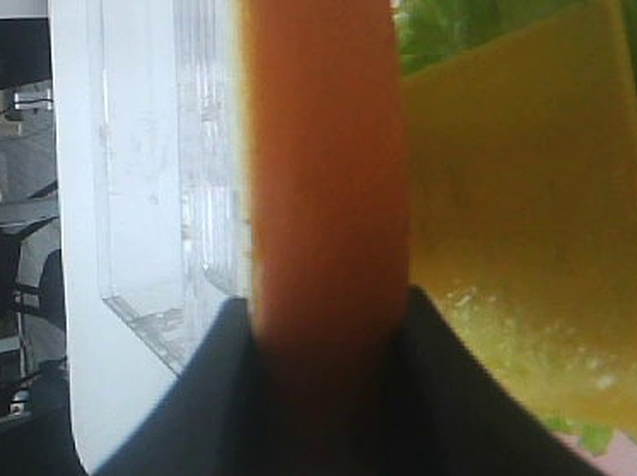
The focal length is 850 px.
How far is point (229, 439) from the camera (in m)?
0.081
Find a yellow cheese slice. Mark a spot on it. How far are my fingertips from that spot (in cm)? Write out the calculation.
Where the fingertips would meet: at (308, 355), depth ~ 12.0 cm
Yellow cheese slice: at (533, 236), depth ~ 17.3 cm
Ahead = object depth - fingertip depth = 17.3 - 12.0 = 5.3 cm
Right of the fingertips ~ 4.6 cm
Down from the fingertips ~ -1.0 cm
Distance = sqrt(ahead**2 + right**2 + down**2) = sqrt(5.3**2 + 4.6**2 + (-1.0)**2) = 7.1 cm
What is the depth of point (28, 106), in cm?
367.3
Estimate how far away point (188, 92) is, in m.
0.427
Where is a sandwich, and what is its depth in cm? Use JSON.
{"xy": [632, 111], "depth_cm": 15.2}
